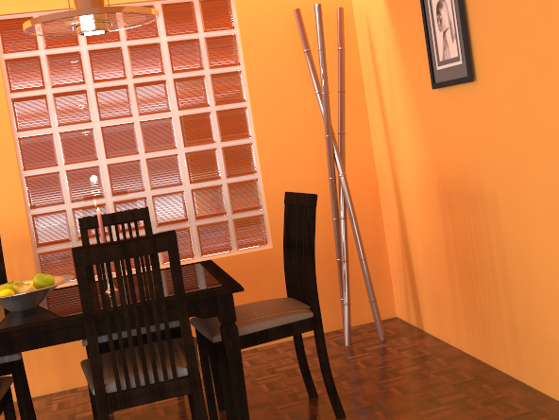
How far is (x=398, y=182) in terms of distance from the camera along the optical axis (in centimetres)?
393

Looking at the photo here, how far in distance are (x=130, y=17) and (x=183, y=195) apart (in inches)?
53.9

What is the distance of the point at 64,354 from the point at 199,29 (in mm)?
1628

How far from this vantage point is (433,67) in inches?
129

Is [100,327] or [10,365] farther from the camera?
[10,365]

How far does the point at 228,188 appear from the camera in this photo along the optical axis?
408 centimetres

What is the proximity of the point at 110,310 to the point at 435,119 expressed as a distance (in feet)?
5.09

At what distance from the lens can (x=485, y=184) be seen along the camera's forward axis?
3.03 meters

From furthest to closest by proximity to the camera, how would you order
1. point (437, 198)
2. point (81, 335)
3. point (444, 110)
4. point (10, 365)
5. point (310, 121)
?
point (310, 121), point (437, 198), point (444, 110), point (10, 365), point (81, 335)

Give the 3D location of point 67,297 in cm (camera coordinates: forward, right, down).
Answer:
(294, -72, 30)

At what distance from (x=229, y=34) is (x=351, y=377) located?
173cm

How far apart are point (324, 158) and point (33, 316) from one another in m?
1.88

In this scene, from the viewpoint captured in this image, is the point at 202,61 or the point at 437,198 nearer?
the point at 437,198

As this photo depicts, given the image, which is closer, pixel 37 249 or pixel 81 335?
pixel 81 335

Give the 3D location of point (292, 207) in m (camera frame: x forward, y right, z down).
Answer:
(3.17, 0.05, -0.01)

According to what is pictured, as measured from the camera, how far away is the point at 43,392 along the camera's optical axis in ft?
13.0

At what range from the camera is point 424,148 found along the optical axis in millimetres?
3547

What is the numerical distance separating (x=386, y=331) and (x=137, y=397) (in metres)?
1.86

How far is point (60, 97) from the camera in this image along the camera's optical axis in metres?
3.90

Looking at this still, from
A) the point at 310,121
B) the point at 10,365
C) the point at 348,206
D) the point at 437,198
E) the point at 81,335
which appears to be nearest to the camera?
the point at 81,335

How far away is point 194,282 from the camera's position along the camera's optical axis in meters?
2.83

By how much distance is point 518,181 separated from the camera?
9.12 ft

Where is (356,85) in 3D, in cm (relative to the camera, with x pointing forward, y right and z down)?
(418, 39, -62)
